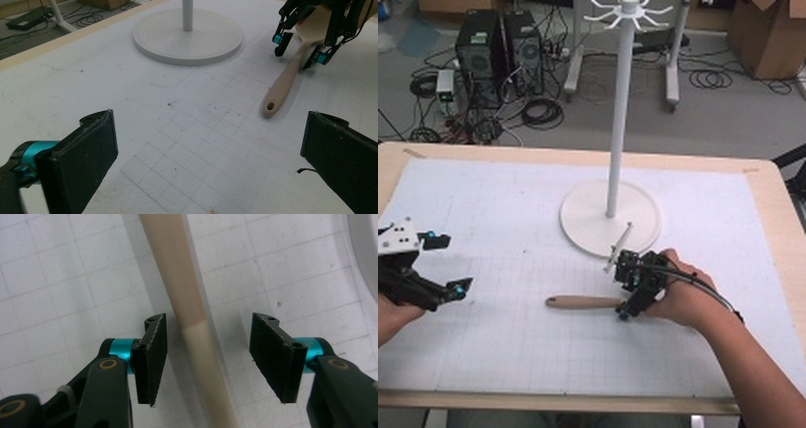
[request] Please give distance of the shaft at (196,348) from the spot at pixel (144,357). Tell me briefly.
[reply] Just about 3.9 cm.
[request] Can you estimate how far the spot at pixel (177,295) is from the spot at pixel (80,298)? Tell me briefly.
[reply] Close to 6.0 cm.
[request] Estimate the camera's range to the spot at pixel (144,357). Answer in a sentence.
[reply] The camera is 6.3 cm from the spot at pixel (144,357).
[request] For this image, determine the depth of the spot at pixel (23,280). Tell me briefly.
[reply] Estimated at 11.3 cm.
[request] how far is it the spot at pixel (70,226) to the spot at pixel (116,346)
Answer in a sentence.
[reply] I get 8.3 cm.
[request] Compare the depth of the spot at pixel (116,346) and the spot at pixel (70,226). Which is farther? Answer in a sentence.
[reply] The spot at pixel (70,226) is more distant.
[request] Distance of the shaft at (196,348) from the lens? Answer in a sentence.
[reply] It's about 9.8 cm away.
